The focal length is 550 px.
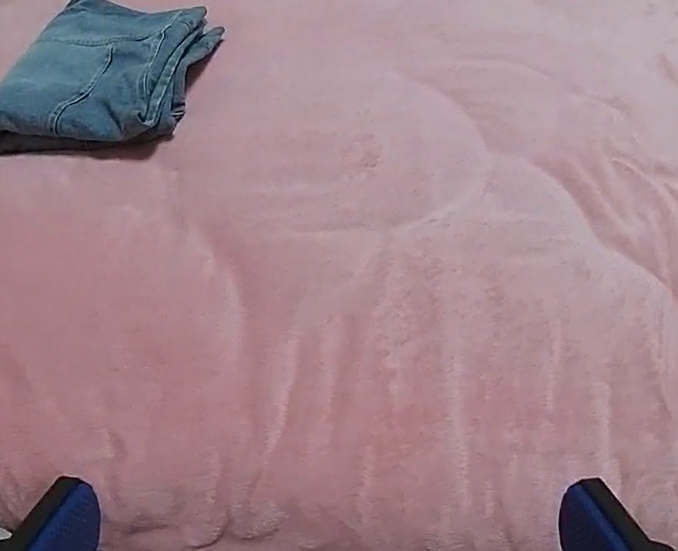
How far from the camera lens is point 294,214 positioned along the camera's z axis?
54.2 cm

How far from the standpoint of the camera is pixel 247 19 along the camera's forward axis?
756 millimetres

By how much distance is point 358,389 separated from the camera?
44.3 centimetres

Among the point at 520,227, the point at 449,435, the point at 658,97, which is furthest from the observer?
the point at 658,97

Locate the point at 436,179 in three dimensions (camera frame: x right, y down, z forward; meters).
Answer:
(0.102, -0.102, 0.570)

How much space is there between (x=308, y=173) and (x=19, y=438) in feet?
1.268

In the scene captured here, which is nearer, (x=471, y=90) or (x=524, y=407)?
(x=524, y=407)

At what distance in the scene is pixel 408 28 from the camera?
2.435 feet

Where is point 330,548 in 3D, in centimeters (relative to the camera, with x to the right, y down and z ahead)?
(-0.5, 21.0, 38.7)

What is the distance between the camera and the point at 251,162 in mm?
583

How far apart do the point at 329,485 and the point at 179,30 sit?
23.06 inches

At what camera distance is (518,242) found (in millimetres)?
526

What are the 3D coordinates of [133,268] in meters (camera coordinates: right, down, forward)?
(-0.199, -0.009, 0.506)

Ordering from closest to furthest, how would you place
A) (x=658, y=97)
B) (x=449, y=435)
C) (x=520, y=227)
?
(x=449, y=435), (x=520, y=227), (x=658, y=97)

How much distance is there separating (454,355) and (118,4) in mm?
801

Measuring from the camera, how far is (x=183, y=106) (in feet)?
2.062

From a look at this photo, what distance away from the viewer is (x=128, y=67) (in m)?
0.629

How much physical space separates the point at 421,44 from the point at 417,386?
1.644 feet

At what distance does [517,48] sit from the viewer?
72.4 cm

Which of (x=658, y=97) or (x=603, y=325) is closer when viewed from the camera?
(x=603, y=325)

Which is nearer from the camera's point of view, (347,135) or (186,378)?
(186,378)

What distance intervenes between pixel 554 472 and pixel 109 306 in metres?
0.421

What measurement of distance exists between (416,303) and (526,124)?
30.0 cm
